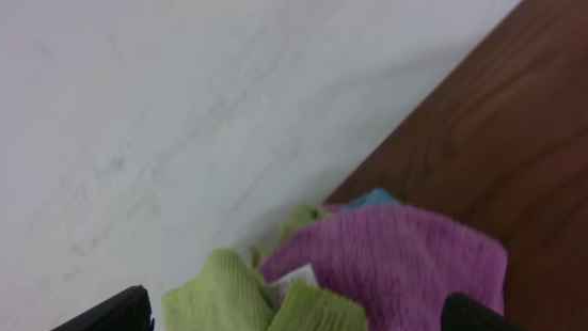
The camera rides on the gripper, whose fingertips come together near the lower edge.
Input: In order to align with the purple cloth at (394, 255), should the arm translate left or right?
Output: From what I can see, right.
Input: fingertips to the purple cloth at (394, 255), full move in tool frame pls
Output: Go 0.054 m right, 0.040 m down and 0.087 m forward.
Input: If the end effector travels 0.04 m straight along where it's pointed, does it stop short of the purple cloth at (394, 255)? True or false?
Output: true
